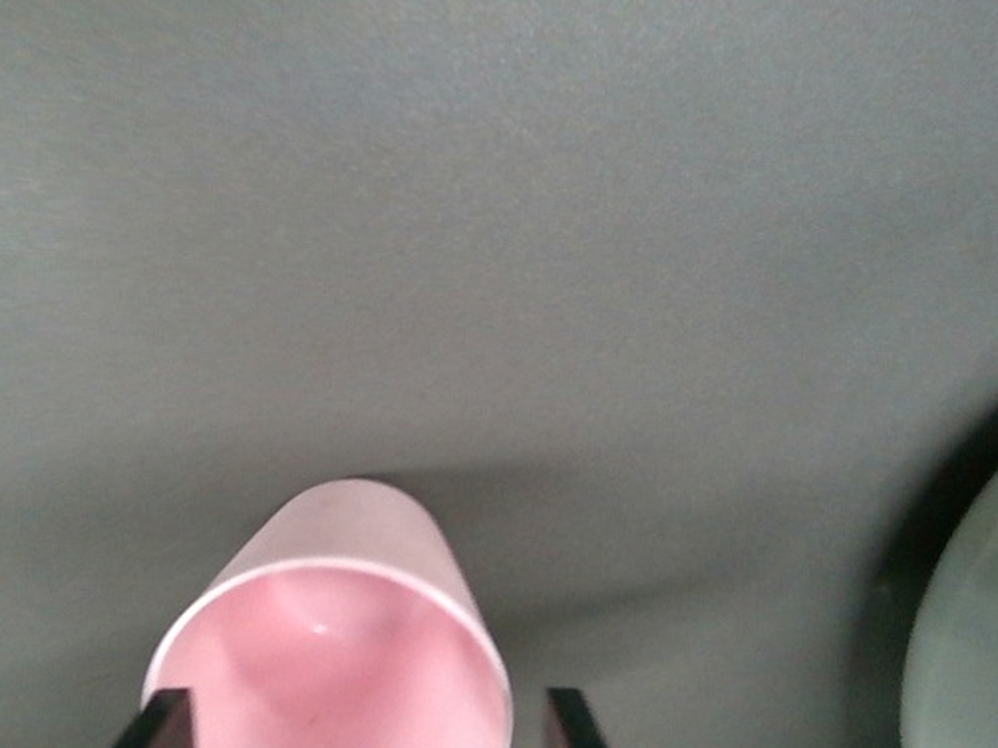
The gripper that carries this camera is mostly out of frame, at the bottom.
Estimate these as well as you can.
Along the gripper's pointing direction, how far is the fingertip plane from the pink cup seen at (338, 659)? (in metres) The pink cup seen at (338, 659): 0.072 metres.
